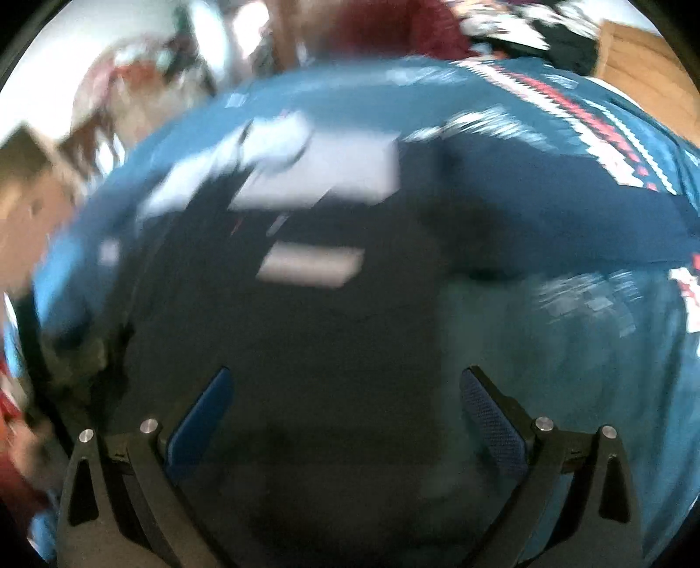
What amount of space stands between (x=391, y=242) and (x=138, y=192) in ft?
1.85

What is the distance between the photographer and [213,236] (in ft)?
0.88

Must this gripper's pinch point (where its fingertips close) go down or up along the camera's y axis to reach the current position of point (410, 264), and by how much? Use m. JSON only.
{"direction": "up", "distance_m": 0.059}

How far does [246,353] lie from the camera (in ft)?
0.63

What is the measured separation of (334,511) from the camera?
130 mm

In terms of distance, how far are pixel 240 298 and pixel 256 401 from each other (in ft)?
0.28

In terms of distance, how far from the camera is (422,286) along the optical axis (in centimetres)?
19.4

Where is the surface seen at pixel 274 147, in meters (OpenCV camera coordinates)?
(-0.117, -0.234, 0.374)

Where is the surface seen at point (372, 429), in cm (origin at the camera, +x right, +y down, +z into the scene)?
(1.6, 8.7, 15.7)

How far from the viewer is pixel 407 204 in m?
0.25

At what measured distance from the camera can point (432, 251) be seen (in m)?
0.21

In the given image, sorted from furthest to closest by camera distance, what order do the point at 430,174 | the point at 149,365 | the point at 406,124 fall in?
the point at 406,124 > the point at 430,174 > the point at 149,365

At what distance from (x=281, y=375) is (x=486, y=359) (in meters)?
0.14

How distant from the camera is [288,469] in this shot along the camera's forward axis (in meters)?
0.15

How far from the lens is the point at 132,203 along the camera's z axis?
1.321 ft

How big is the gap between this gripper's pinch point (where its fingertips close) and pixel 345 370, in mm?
49

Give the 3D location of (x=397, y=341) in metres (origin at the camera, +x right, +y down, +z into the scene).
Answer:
(0.033, 0.032, 0.175)

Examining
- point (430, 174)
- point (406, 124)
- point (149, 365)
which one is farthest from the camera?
point (406, 124)

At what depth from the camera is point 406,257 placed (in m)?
0.21

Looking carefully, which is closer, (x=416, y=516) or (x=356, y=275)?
(x=416, y=516)

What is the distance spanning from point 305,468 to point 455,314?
0.15 metres

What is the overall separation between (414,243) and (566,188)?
0.23 metres

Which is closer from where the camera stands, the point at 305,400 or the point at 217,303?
the point at 305,400

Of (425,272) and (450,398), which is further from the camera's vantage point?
(425,272)

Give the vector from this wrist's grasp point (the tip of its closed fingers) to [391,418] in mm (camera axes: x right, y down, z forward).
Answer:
(26, 43, 30)

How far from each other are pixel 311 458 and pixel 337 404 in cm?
4.2

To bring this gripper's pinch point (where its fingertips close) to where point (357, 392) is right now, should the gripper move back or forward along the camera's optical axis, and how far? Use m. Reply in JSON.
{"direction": "forward", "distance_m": 0.042}
